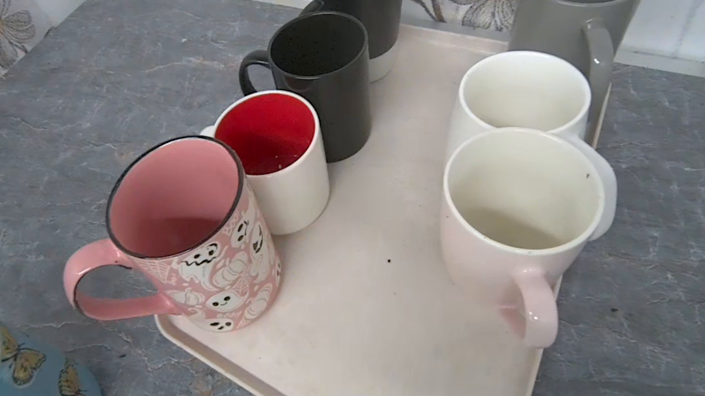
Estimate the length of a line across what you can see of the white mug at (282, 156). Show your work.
Real span ≈ 10.8 cm
Edge pixels: (242, 99), (321, 212)
Span in pixels = √((321 - 242)² + (212 - 99)²) = 138 px
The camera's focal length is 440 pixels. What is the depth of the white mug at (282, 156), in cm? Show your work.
Distance from the camera = focal length × real span / span in pixels = 440 × 10.8 / 138 = 34.4 cm
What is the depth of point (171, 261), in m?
0.243
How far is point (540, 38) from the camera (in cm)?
32.9
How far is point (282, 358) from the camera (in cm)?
31.9
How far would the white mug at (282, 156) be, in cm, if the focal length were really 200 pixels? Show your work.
Distance from the camera = focal length × real span / span in pixels = 200 × 10.8 / 138 = 15.7 cm
